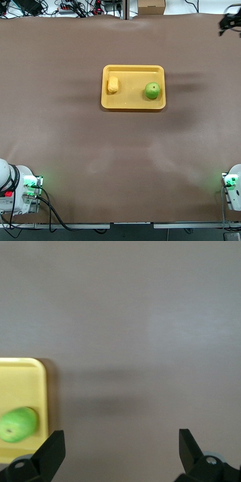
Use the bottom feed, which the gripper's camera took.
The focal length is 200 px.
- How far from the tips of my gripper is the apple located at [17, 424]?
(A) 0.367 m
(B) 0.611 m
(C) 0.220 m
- A
